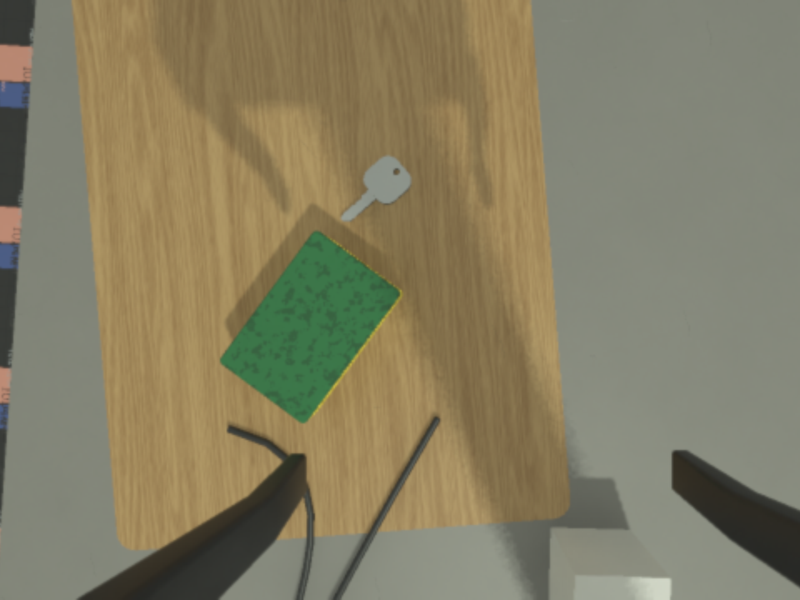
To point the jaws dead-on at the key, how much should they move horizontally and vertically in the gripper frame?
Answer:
Left 4.7 cm / up 10.8 cm
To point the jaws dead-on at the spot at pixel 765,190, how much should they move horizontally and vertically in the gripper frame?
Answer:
Right 17.6 cm / up 10.6 cm
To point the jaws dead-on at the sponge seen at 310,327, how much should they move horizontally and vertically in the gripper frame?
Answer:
Left 8.1 cm / up 2.9 cm
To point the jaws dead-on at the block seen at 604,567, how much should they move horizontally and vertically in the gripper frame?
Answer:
Right 6.9 cm / down 8.9 cm
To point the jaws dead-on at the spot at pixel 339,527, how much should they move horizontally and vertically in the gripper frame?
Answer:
Left 7.2 cm / down 9.1 cm
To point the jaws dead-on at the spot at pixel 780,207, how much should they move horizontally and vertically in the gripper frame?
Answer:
Right 18.5 cm / up 9.6 cm
